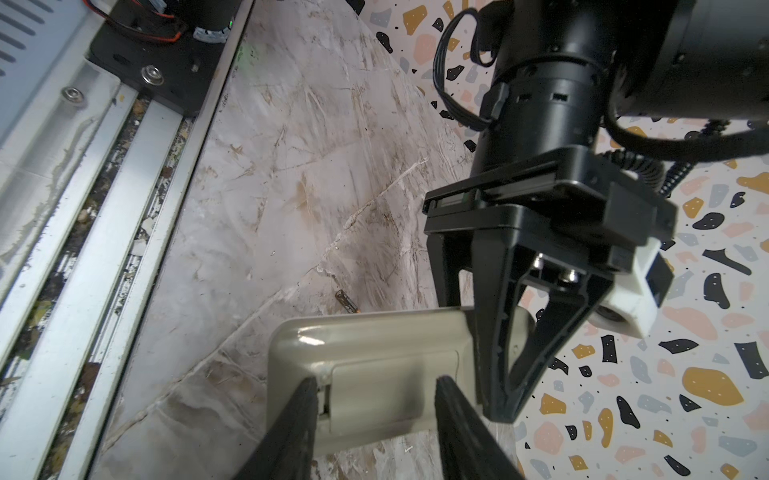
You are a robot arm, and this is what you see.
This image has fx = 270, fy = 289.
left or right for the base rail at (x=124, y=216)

left

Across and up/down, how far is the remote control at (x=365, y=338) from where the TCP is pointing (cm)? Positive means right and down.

-0.4, -0.7

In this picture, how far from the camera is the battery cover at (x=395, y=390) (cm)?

10.7

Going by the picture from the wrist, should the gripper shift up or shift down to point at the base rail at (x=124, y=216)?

up

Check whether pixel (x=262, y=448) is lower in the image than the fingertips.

yes

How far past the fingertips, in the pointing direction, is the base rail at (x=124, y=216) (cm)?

11.7

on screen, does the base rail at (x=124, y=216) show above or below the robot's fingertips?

above

